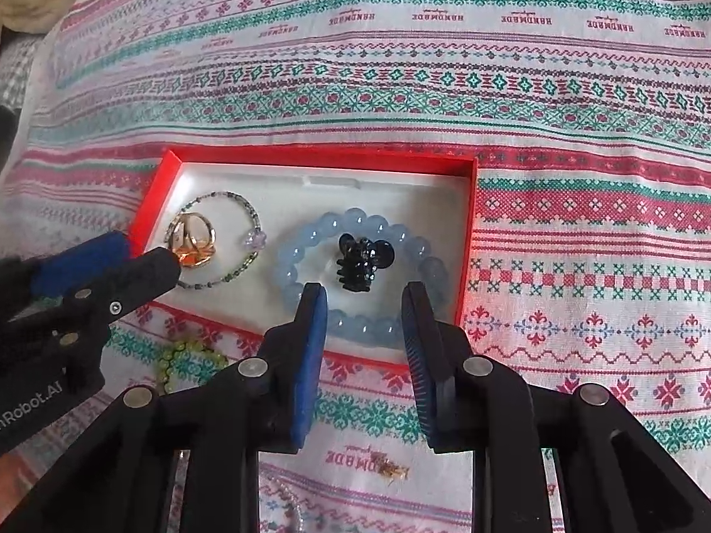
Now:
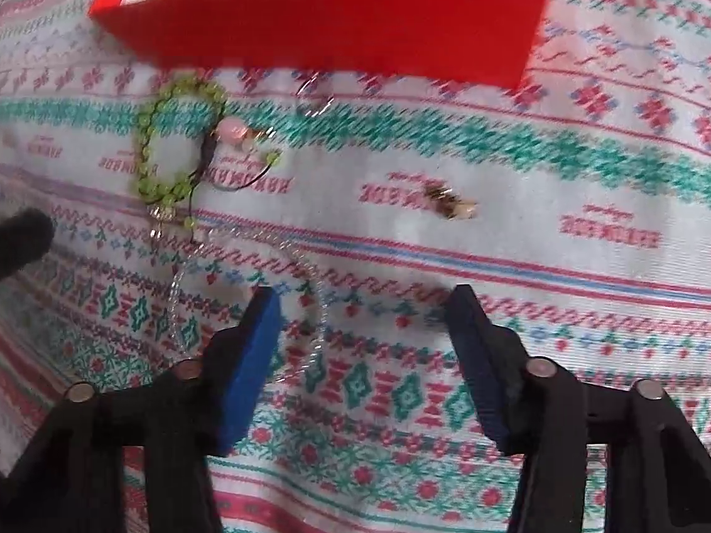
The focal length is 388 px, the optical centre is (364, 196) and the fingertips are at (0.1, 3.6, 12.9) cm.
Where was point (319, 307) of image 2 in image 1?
[297, 520]
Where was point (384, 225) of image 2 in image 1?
[343, 479]
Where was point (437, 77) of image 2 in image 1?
[388, 370]
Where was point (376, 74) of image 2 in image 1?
[342, 363]
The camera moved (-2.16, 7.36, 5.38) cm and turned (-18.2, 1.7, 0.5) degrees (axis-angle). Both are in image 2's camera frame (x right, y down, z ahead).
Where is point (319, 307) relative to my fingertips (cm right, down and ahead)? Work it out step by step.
Same point in image 1: (297, 520)
Lens distortion: too large to triangulate
Depth by eye: about 13.4 cm
Right of the camera: about -1.6 cm
Down from the camera: about 4.0 cm
Offset = (right, down, depth) - fingertips = (-1.6, 4.0, 13.4) - (0.1, 3.6, 12.9) = (-1.7, 0.4, 0.5) cm
If I closed now, would that point be between the fingertips? yes
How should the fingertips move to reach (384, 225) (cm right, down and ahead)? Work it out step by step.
Same point in image 1: (343, 479)
Lens distortion: too large to triangulate
Depth by eye: about 13.5 cm
Right of the camera = (x - centre x) * depth / focal length = (384 - 364) * 13.5 / 388 = 0.7 cm
Down from the camera = (y - centre y) * depth / focal length = (225 - 196) * 13.5 / 388 = 1.0 cm
Offset = (right, down, depth) - fingertips = (0.7, 1.0, 13.5) - (0.1, 3.6, 12.9) = (0.6, -2.6, 0.6) cm
If I closed now, would that point be between the fingertips? no
